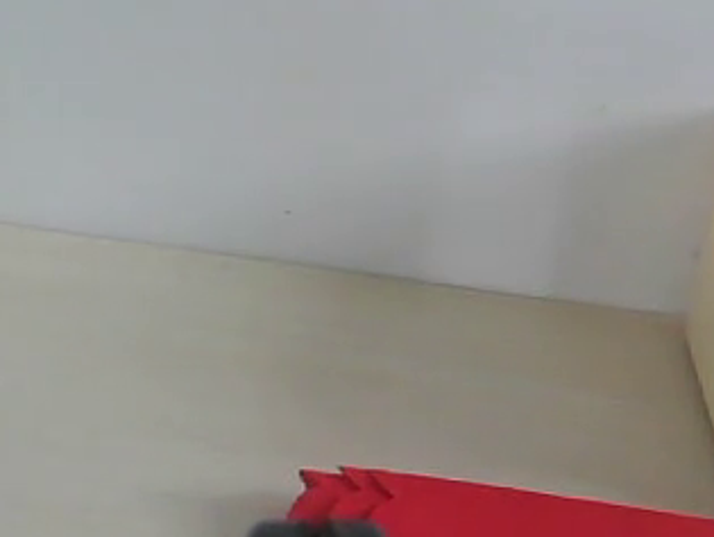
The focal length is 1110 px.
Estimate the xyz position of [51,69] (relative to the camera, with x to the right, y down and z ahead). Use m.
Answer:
(-0.181, -0.118, 0.660)

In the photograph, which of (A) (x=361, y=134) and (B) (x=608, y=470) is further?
(A) (x=361, y=134)

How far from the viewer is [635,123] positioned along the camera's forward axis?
66.3 cm

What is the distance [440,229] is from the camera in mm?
693

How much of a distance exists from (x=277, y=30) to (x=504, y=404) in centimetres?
25.0

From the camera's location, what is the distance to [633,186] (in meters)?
0.678

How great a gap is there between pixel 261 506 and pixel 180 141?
0.282 meters

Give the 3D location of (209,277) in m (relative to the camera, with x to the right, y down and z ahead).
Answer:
(-0.089, 0.005, 0.671)

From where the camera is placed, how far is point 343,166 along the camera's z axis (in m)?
0.678

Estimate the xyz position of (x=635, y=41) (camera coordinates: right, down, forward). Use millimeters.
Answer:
(157, -127, 643)

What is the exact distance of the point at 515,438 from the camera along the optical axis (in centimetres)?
55.5

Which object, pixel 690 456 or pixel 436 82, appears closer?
pixel 690 456

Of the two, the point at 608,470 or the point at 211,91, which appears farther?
the point at 211,91

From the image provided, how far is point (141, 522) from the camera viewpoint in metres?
0.453

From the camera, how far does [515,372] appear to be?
615 mm

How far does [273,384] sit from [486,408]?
111 millimetres

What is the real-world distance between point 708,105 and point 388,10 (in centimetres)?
19.2

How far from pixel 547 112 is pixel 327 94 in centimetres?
12.9

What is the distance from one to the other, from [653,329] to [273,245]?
240 mm

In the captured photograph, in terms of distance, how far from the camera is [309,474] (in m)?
0.490

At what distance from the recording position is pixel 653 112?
65.9 cm
